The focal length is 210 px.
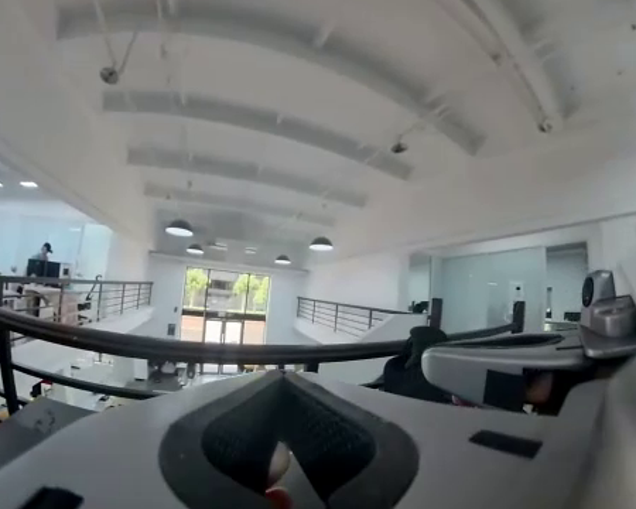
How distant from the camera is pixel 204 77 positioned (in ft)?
6.570

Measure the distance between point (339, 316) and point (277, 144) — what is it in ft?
15.198

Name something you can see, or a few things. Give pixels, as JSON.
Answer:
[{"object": "black railing", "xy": [37, 325]}]

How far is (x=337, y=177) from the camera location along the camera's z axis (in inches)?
179.26

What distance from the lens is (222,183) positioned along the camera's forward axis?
442.1cm

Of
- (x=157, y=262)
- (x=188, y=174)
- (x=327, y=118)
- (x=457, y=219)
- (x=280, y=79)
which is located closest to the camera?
(x=280, y=79)

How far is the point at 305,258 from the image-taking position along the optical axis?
7.704m

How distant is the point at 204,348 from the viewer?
2.245ft

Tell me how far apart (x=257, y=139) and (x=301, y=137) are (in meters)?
0.784

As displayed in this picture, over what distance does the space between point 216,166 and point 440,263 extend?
5670 mm

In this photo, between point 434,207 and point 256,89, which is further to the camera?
point 434,207

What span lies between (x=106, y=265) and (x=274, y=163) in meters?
4.321

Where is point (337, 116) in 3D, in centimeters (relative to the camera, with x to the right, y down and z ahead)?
(33.2, -201.4, 287.6)

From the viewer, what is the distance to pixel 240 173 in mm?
4104

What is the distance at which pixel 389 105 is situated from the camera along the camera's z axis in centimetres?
252.7

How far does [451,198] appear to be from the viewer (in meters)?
3.503

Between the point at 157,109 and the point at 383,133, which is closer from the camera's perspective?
the point at 157,109

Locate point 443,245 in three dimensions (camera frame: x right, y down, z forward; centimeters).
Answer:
(220.7, -17.3, 360.5)
